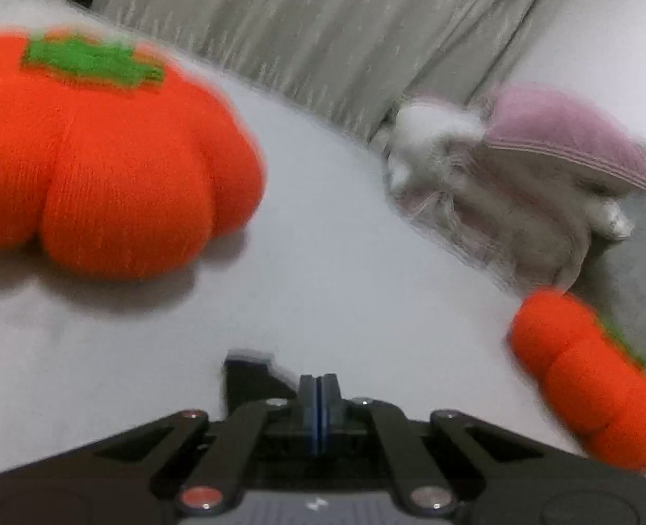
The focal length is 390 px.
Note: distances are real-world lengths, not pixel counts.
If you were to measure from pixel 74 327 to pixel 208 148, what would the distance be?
0.159 metres

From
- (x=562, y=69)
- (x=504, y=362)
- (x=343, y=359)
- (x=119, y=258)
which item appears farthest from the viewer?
(x=562, y=69)

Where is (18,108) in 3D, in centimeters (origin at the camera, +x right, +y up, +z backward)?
(-18.4, 9.8, -17.1)

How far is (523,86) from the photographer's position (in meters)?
0.774

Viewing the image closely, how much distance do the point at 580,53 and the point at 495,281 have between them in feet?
5.429

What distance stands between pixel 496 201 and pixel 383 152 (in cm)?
49.0

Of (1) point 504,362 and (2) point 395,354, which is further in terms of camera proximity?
(1) point 504,362

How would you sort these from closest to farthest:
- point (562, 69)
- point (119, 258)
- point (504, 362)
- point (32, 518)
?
1. point (32, 518)
2. point (119, 258)
3. point (504, 362)
4. point (562, 69)

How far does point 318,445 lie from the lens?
0.088 metres

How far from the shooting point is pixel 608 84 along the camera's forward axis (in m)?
1.279

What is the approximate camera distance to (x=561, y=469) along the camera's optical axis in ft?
0.209

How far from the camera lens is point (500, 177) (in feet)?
2.502

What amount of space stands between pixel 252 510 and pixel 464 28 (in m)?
2.372

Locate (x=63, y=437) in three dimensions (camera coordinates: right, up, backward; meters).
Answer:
(-0.124, -0.081, -0.142)

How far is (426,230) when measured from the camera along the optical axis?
75.0 centimetres

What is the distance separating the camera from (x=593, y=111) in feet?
2.059

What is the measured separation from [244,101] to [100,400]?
760 millimetres

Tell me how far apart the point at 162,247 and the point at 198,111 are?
0.394 ft

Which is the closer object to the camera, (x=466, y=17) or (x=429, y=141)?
(x=429, y=141)

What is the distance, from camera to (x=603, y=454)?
1.298ft

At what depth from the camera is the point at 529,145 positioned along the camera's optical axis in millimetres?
671

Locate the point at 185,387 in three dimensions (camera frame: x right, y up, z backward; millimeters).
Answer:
(-80, -72, -209)

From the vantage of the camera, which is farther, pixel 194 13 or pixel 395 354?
pixel 194 13
